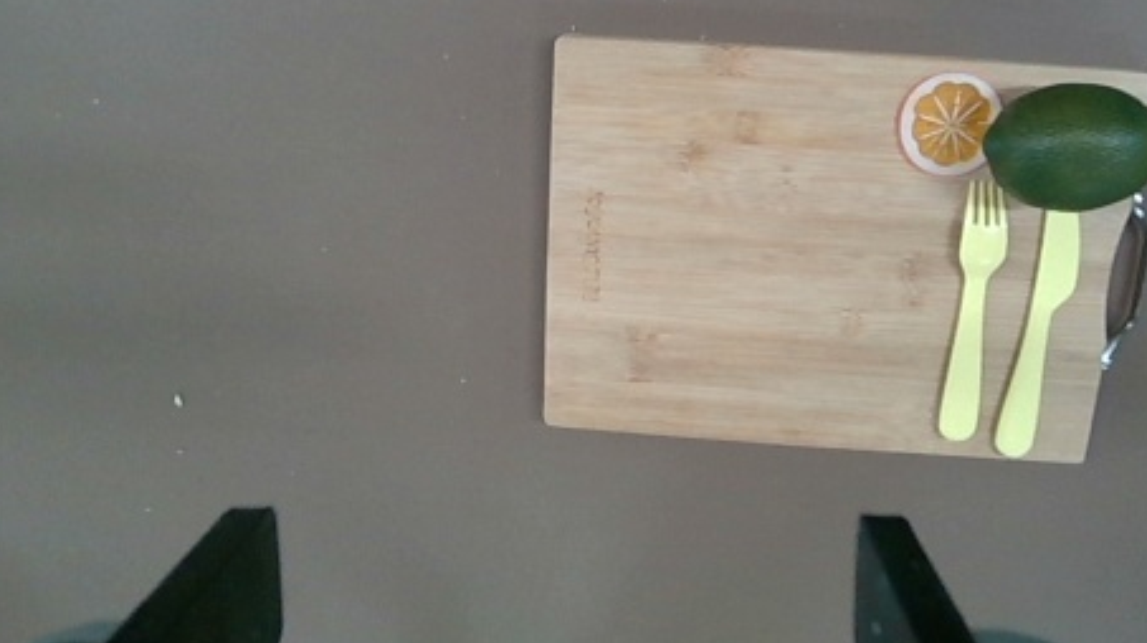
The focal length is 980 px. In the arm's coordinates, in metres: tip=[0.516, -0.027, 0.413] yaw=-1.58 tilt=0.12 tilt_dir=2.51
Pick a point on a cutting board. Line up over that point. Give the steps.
Cutting board: at (763, 241)
Spot straight below the gripper: (664, 137)
Gap right in the image: about 0.057 m
Gap up in the image: about -0.061 m
Image right, in the arm's axes = (cos(yaw), sin(yaw)) = (cos(-1.58), sin(-1.58)) = (-0.009, -1.000)
Image up, in the arm's axes = (-sin(yaw), cos(yaw)) = (1.000, -0.009)
Move = gap right * image right + gap up * image up = 0.057 * (-0.009, -1.000) + (-0.061) * (1.000, -0.009) = (-0.062, -0.056) m
Target = tip + move = (0.516, -0.027) + (-0.062, -0.056) = (0.454, -0.083) m
Length of the move = sqrt((-0.062)^2 + (-0.056)^2) = 0.084 m
Lined up before the move (within 0.02 m)? 0.084 >= 0.02, so no
